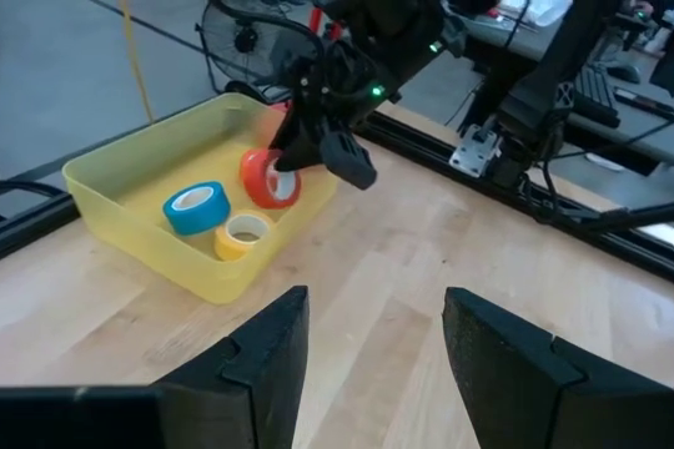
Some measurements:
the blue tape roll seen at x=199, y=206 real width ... 2.2 inches.
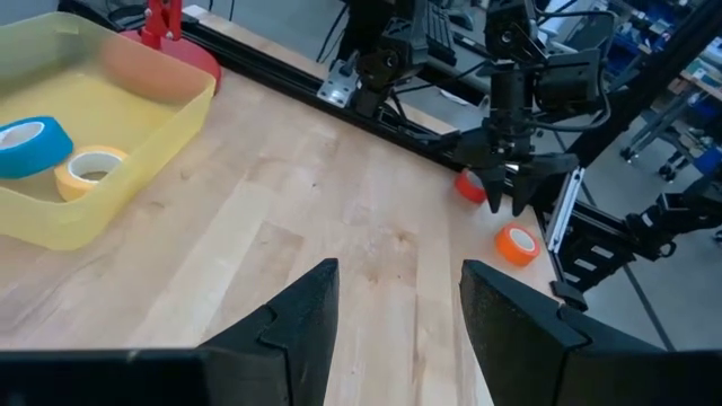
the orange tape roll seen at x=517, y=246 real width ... 2.4 inches.
